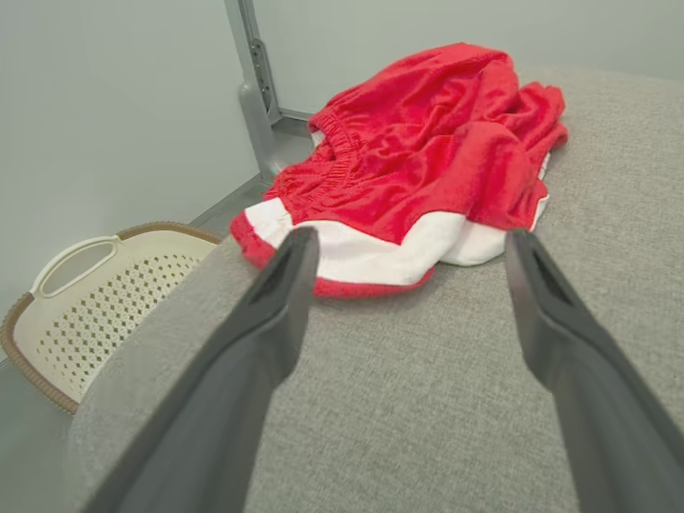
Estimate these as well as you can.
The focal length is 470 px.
**distance the spot at x=48, y=293 and the gathered waistband near x=323, y=167**
18.0 inches.

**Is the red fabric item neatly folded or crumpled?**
Crumpled

**How far from the camera would you say the gathered waistband near x=323, y=167 is?**
13.2 inches.

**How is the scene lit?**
The scene is brightly and evenly lit.

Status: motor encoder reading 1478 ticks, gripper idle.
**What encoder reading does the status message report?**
The motor encoder reading is 1478 ticks.

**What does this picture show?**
A red and white garment lies on a grey fabric-like surface in front of two dark gripper fingers, with a cream perforated basket off to the left.

